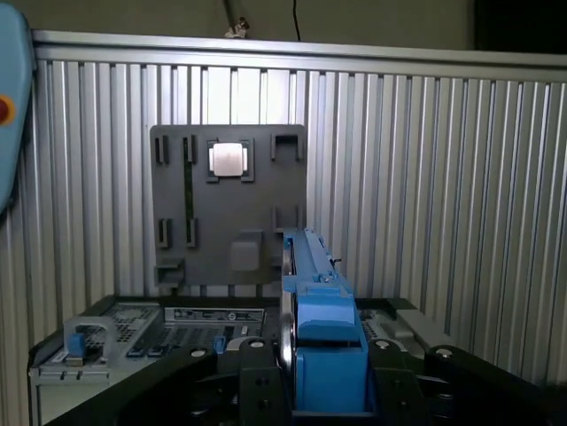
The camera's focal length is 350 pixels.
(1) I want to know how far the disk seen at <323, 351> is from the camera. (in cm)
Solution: 10.7cm
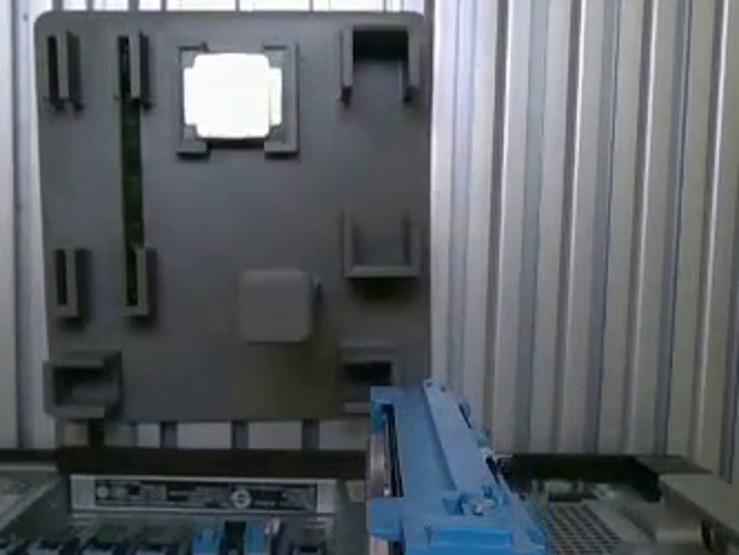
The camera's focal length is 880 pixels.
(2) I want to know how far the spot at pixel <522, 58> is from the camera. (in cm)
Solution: 47.7cm
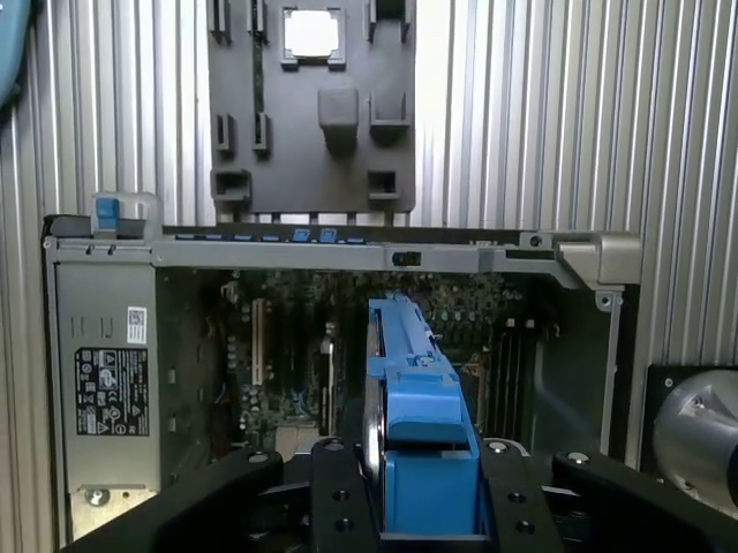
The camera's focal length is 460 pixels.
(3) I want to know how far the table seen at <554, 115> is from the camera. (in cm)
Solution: 46.9cm
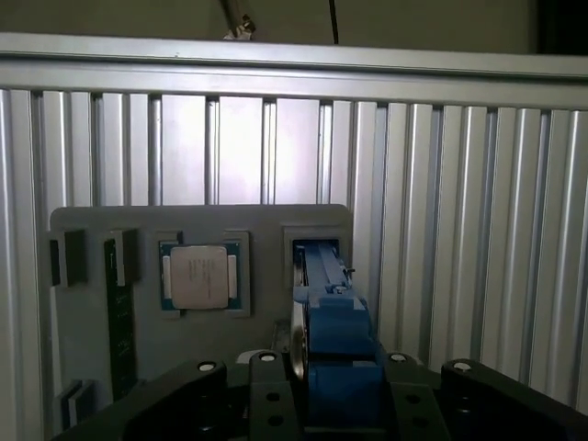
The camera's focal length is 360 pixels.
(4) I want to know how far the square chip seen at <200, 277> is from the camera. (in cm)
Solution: 23.3cm
